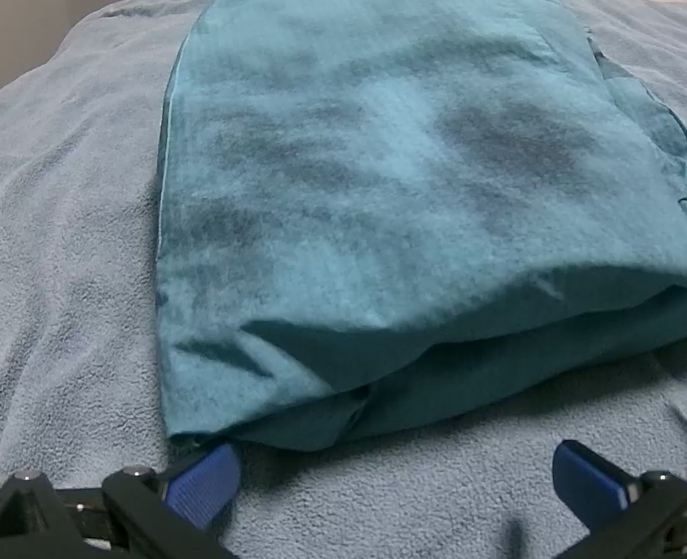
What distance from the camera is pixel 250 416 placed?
0.509 feet

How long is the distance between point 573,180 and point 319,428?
160 mm

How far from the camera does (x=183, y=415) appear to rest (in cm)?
15.2

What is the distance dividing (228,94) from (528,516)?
265mm

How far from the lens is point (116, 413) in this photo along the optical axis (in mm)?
206

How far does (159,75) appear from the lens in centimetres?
53.0

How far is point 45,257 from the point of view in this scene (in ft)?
0.912

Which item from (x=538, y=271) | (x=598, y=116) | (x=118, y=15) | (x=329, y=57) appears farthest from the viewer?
(x=118, y=15)

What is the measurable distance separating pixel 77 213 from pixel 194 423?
0.220m

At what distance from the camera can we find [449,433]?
198mm

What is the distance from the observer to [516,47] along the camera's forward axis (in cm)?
29.1

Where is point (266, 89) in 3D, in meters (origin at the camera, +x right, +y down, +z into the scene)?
(-0.047, -0.113, 0.282)

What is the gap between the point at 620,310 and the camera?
7.84 inches

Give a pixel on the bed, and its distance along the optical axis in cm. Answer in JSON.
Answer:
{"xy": [15, 280], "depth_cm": 26.6}

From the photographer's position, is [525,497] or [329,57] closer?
[525,497]

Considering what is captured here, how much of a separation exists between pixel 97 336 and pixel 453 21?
0.295 metres

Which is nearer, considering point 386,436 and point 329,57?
point 386,436

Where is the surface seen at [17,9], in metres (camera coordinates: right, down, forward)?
(-1.351, -1.129, 1.519)
